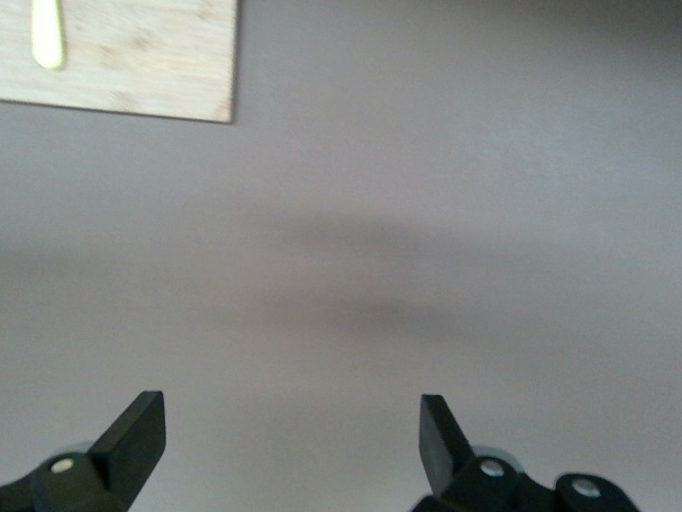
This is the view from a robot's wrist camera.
How far forward until the jaws are level with the cutting board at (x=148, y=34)? Reply in plain English. -> That'd be 10.3 inches.
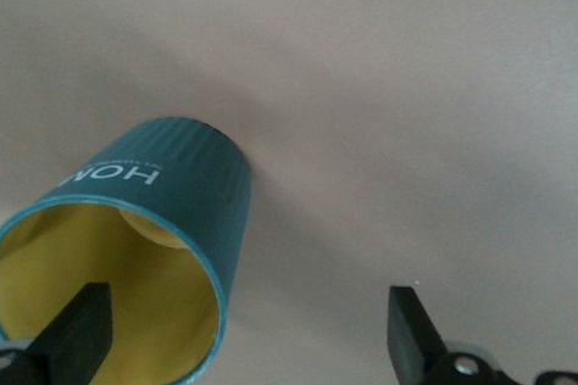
How far forward until the jaws are level with the teal cup? Reply in plain English. -> That'd be 3.0 inches.
